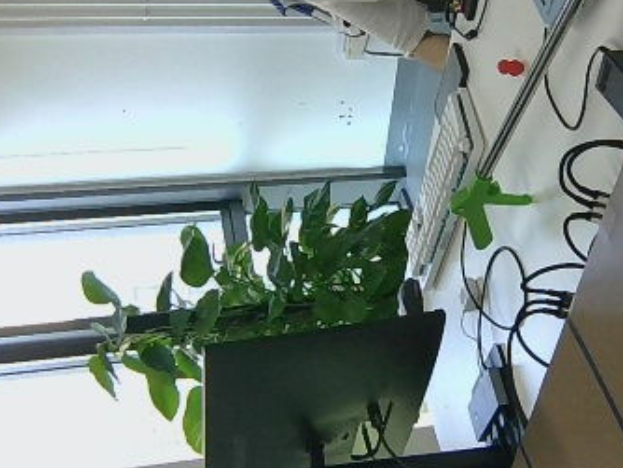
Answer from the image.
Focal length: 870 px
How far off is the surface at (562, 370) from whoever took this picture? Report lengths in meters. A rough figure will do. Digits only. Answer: 0.94
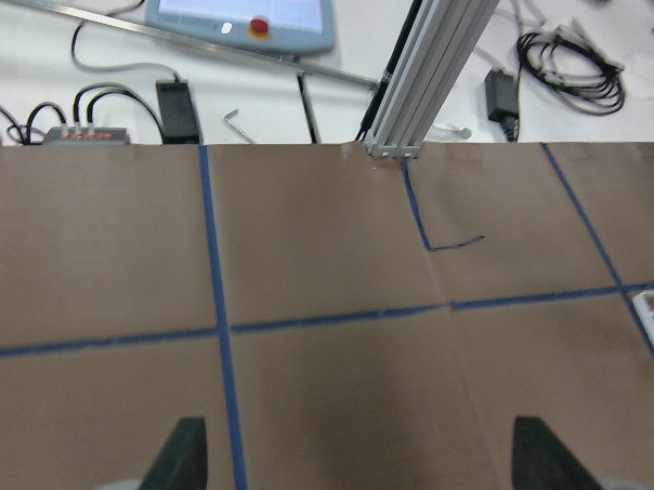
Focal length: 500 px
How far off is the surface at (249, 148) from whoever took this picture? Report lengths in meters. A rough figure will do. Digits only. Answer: 0.61
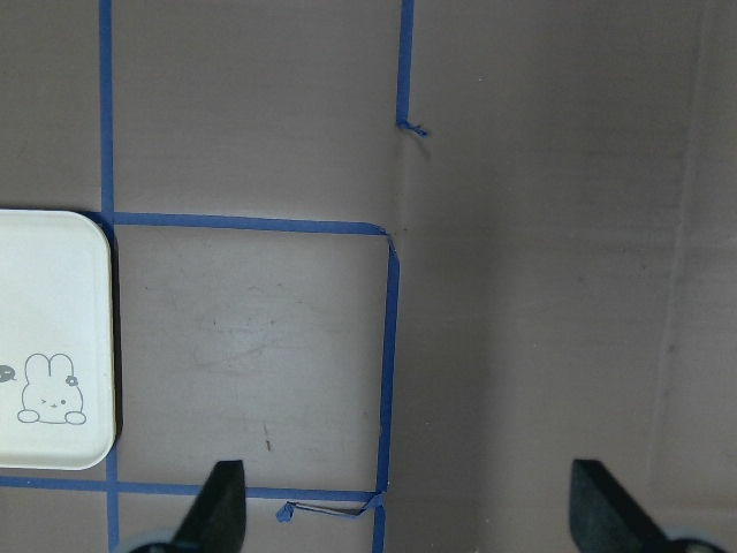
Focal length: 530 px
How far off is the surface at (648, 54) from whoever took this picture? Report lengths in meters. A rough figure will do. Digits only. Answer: 0.43
